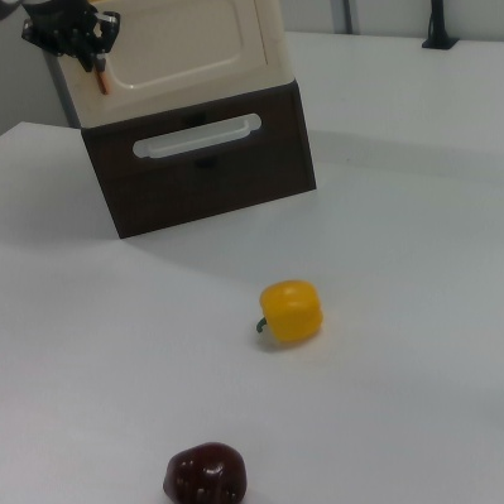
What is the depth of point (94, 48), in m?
1.051
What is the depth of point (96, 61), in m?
1.078
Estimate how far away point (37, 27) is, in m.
1.008
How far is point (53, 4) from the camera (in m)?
0.936
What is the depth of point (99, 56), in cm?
107.5
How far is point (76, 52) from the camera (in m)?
1.057
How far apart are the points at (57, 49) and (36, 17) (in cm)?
9.6
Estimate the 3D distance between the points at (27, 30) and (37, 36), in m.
0.014
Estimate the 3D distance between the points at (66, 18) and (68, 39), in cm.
7.9
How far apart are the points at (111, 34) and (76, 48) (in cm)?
7.1
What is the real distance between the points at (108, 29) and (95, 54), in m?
0.061
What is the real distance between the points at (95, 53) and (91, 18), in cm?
7.3
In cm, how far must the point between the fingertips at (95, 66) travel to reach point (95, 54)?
4.5
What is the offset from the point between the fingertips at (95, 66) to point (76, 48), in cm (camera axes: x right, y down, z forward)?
-1.2, -1.7, -4.3
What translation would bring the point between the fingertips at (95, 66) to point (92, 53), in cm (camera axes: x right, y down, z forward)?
1.1, -1.0, -4.5
